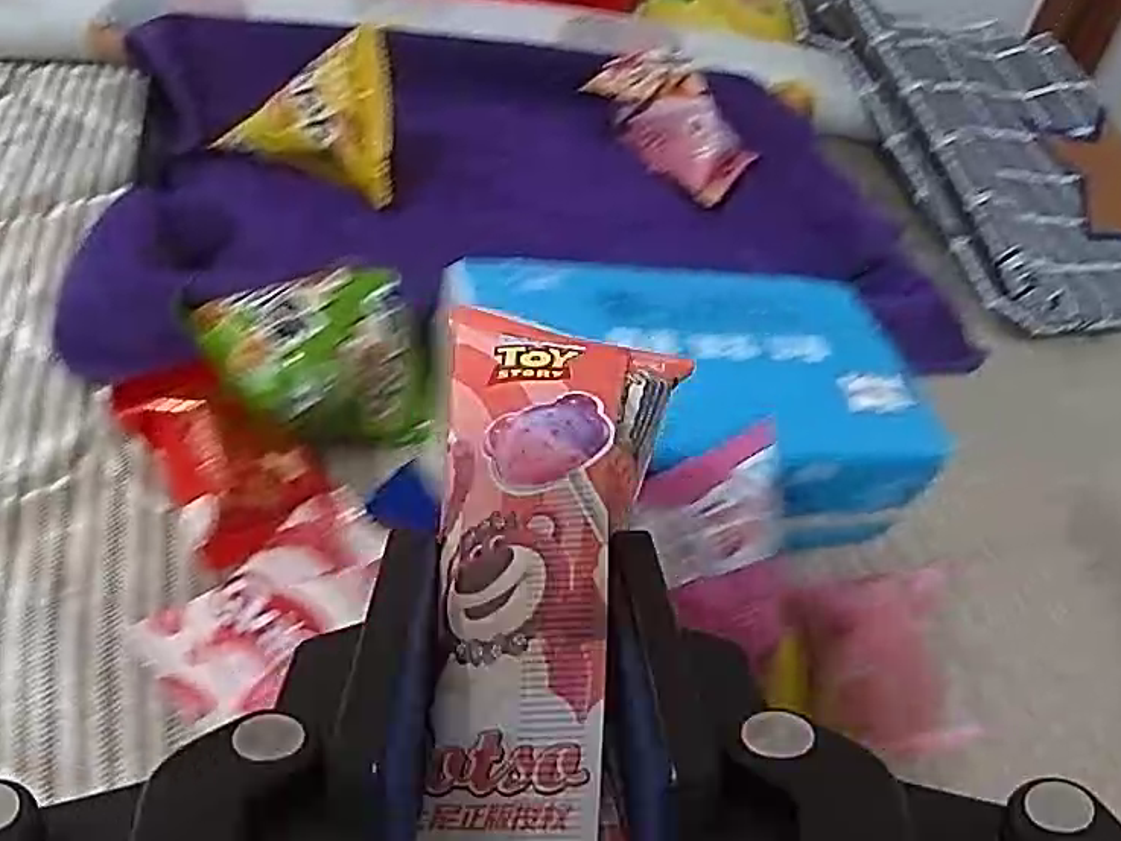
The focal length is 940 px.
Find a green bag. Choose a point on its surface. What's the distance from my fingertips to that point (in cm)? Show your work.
Where the fingertips would meet: at (515, 565), depth ≈ 13.1 cm
Green bag: at (314, 353), depth ≈ 24.8 cm
Ahead = object depth − fingertip depth = 24.8 − 13.1 = 11.7 cm
Right of the fingertips ≈ -5.4 cm
Down from the fingertips ≈ -2.6 cm
Straight-line distance = √(ahead² + right² + down²) = √(11.7² + (-5.4)² + (-2.6)²) = 13.1 cm
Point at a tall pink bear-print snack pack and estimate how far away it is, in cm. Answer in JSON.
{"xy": [527, 634], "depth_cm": 9.9}
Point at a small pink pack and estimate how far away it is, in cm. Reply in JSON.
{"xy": [686, 133], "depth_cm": 45.5}
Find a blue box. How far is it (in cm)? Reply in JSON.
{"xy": [717, 368], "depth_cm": 27.6}
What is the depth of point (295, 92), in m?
0.380
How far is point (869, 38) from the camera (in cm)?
54.2
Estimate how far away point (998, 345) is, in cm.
44.3
